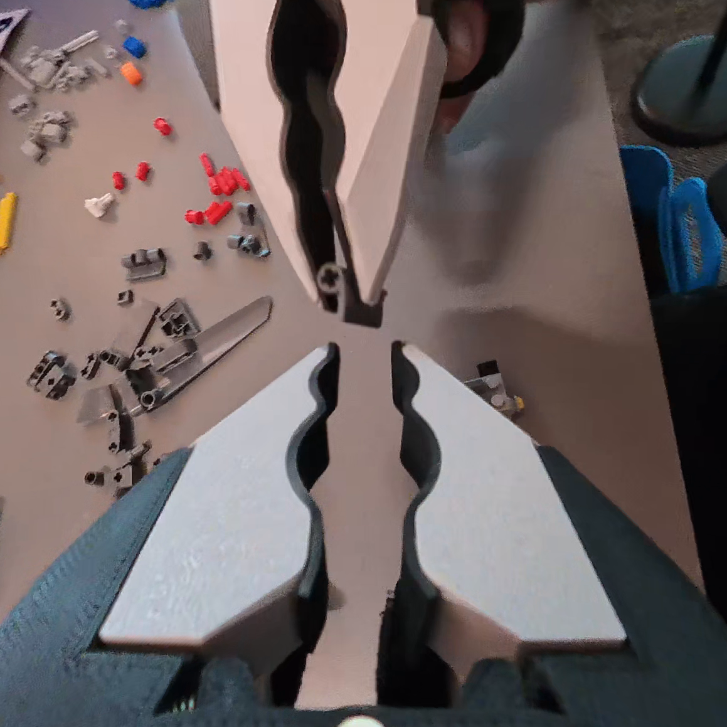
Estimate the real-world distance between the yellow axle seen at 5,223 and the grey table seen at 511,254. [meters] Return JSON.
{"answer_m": 0.311}
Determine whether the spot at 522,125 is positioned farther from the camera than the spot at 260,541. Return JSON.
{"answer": true}
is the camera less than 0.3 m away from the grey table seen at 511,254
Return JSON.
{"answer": true}
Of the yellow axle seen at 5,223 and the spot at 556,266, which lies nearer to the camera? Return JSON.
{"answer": "spot at 556,266"}
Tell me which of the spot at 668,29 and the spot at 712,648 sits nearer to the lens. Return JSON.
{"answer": "spot at 712,648"}
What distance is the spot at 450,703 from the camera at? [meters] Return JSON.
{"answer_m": 0.176}
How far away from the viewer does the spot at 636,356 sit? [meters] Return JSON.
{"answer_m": 0.202}
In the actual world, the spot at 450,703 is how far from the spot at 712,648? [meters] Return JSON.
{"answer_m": 0.149}
